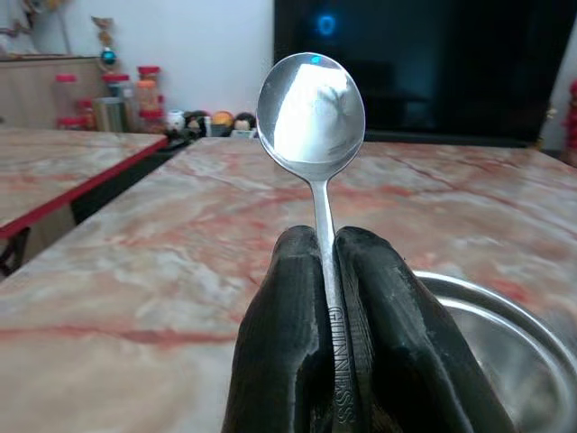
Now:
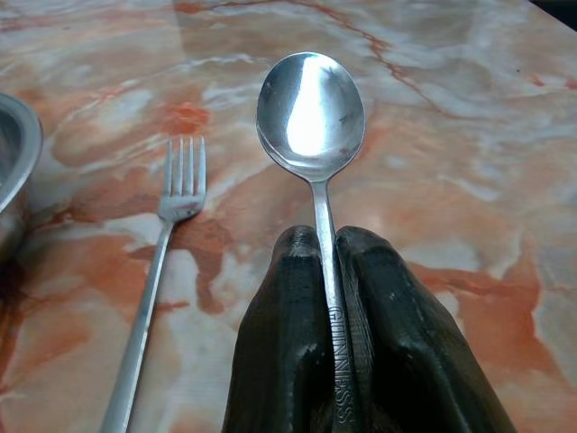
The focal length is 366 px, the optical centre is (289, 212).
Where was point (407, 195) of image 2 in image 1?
out of view
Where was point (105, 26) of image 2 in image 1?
[352, 203]
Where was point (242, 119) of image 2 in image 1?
[551, 293]
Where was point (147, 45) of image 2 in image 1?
[406, 223]
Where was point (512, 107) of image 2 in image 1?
out of view
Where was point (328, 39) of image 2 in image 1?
[537, 229]
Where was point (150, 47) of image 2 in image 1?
[410, 225]
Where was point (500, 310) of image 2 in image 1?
out of view
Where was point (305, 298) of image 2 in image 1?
on the gripper
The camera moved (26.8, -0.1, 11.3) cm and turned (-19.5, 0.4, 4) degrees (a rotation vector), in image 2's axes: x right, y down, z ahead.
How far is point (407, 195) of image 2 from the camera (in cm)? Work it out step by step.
Same point in image 1: out of view, so can't triangulate
Depth by eye ≈ 17.4 cm
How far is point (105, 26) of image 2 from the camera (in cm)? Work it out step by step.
Same point in image 1: (352, 203)
Lens distortion: small
With the camera's turn undone = (352, 203) rotated by (19.5, -0.4, -4) degrees = (348, 68)
Disparity in x = 348 - 105 = 243 px
Pixels from centre = 348 - 289 = 59 px
Depth = (focal length × move right - pixels from centre × move ahead) / disparity = (366 × 26.8 - 59 × 11.3) / 243 = (9808.8 - 666.7) / 243 = 9142.1 / 243 = 37.6 cm
